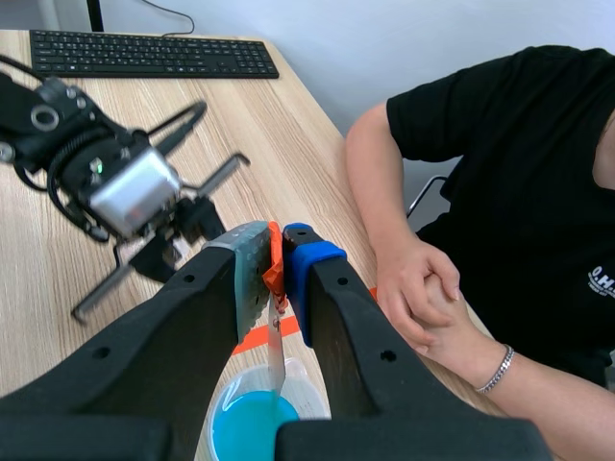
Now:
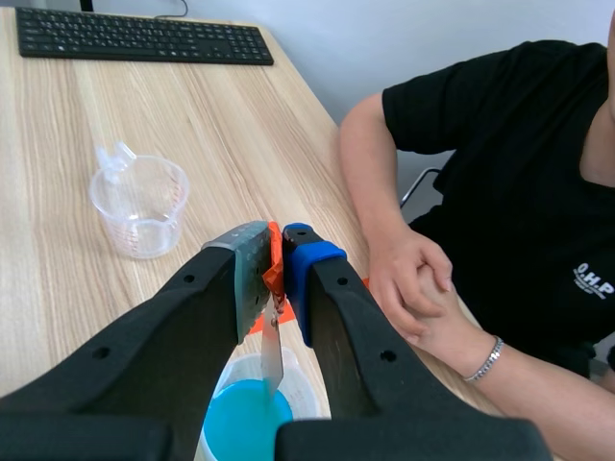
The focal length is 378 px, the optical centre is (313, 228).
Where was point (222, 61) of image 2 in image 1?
[228, 76]
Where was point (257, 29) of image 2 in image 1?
[262, 43]
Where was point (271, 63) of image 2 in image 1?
[276, 77]
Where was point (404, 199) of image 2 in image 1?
[410, 208]
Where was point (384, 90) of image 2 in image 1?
[389, 100]
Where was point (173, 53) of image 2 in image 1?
[180, 69]
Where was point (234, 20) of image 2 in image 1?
[240, 36]
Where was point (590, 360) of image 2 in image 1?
[606, 368]
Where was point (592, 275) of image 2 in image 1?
[606, 278]
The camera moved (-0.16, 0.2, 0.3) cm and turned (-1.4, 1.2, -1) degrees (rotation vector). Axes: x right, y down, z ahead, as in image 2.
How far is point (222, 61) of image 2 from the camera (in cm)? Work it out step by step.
In image 1: (228, 76)
Lens distortion: small
With the camera's turn undone = (228, 76) rotated by (1.4, -1.2, 1) degrees = (222, 63)
Shift in y = 63 - 61 = 2 px, too small to triangulate
Depth ≈ 70.0 cm
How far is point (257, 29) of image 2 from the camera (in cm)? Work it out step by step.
In image 1: (262, 43)
Lens distortion: small
With the camera's turn undone = (262, 43) rotated by (1.4, -1.2, 1) degrees = (257, 30)
Shift in y = 30 - 29 = 1 px, too small to triangulate
Depth ≈ 78.7 cm
